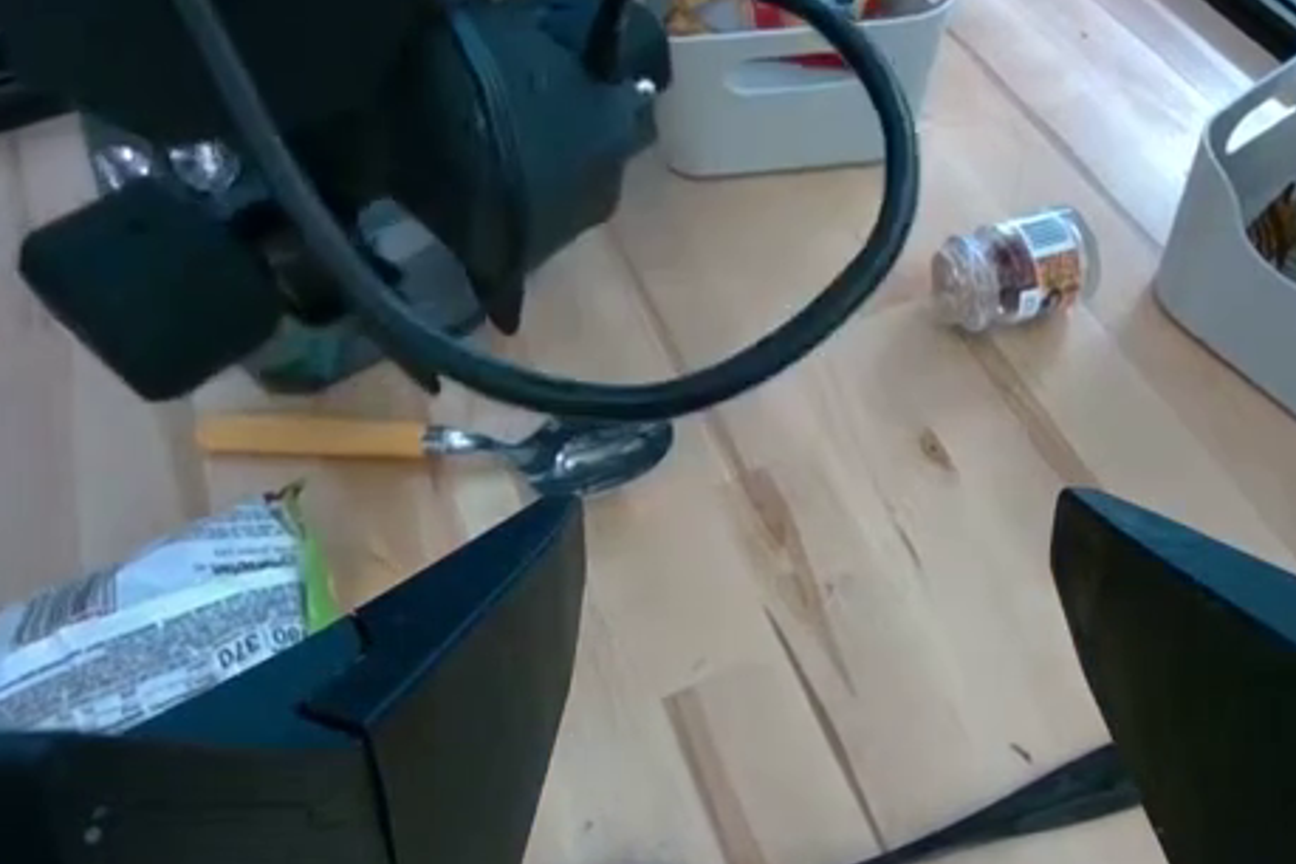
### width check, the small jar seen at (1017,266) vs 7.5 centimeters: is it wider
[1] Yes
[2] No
2

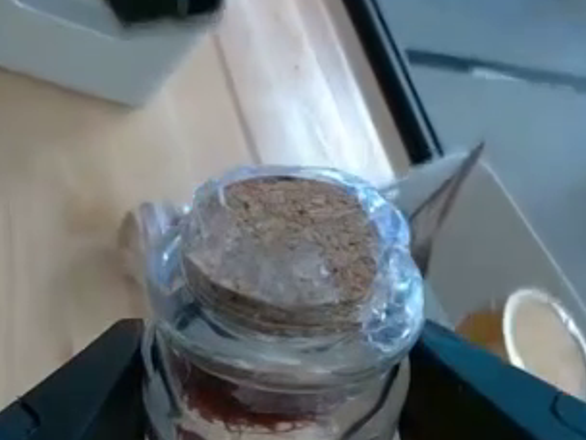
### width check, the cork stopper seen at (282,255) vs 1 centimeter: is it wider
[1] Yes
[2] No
1

